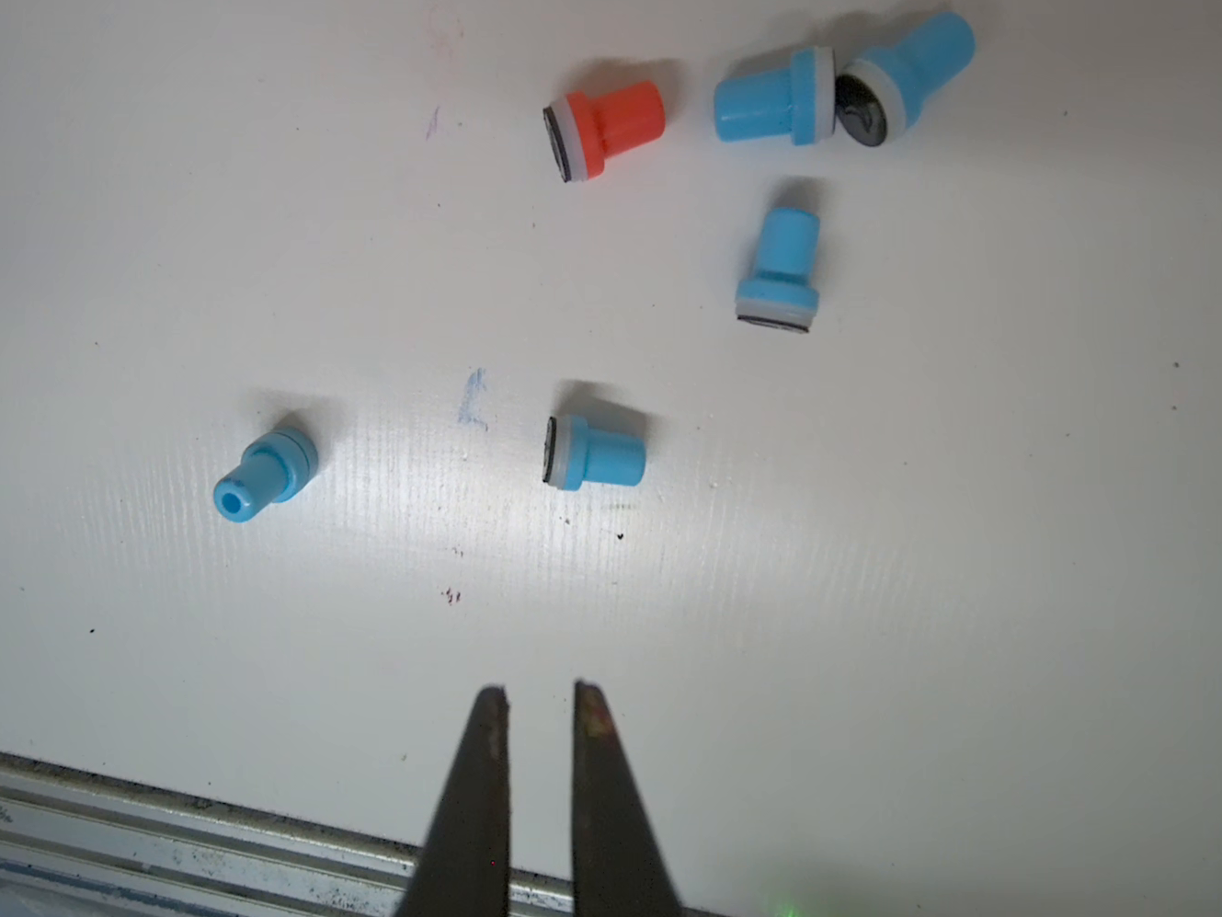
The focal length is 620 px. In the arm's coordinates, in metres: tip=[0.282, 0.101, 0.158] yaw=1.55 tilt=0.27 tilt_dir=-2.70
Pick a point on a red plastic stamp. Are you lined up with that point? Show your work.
Red plastic stamp: pixel (603, 127)
Going straight down, the gripper lands at: (588, 443)
Offset right in the image ≈ 0.002 m
Offset up in the image ≈ 0.100 m
Image right, in the arm's axes = (cos(yaw), sin(yaw)) = (cos(1.55), sin(1.55)) = (0.021, 1.000)
Image up, in the arm's axes = (-sin(yaw), cos(yaw)) = (-1.000, 0.021)
Move = offset right × image right + offset up × image up = 0.002 × (0.021, 1.000) + 0.100 × (-1.000, 0.021) = (-0.100, 0.004) m
Target = tip + move = (0.282, 0.101) + (-0.100, 0.004) = (0.182, 0.105) m
Length of the move = √((-0.100)² + 0.004²) = 0.100 m
Lined up (within 0.02 m)? 0.100 ≥ 0.02, so no
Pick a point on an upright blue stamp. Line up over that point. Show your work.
Upright blue stamp: pixel (266, 473)
Going straight down, the gripper lands at: (588, 443)
Offset right in the image ≈ -0.124 m
Offset up in the image ≈ -0.016 m
Image right, in the arm's axes = (cos(yaw), sin(yaw)) = (cos(1.55), sin(1.55)) = (0.021, 1.000)
Image up, in the arm's axes = (-sin(yaw), cos(yaw)) = (-1.000, 0.021)
Move = offset right × image right + offset up × image up = -0.124 × (0.021, 1.000) + (-0.016) × (-1.000, 0.021) = (0.013, -0.124) m
Target = tip + move = (0.282, 0.101) + (0.013, -0.124) = (0.295, -0.023) m
Length of the move = √(0.013² + (-0.124)²) = 0.125 m
Lined up before moving (within 0.02 m)? 0.125 ≥ 0.02, so no
